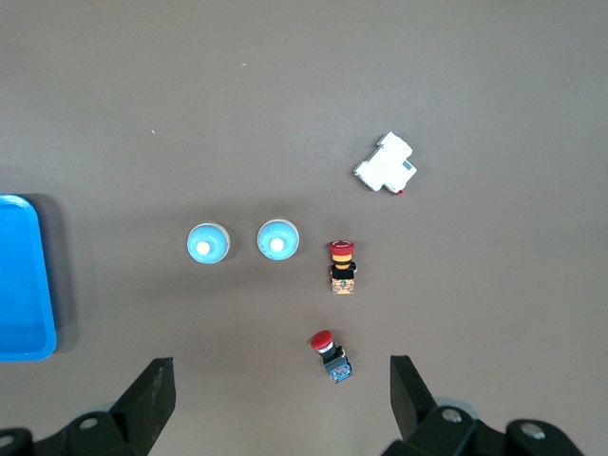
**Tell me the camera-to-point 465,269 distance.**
Around 577 mm.

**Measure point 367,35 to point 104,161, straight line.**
Around 430 mm.

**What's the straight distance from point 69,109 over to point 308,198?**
It comes to 377 mm.

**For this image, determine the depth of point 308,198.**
Close to 560 mm.

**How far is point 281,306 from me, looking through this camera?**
Estimated at 591 mm.

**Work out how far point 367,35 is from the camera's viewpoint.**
518 mm or so.

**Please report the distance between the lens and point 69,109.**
540 mm or so.

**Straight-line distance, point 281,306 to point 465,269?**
The distance is about 297 mm.

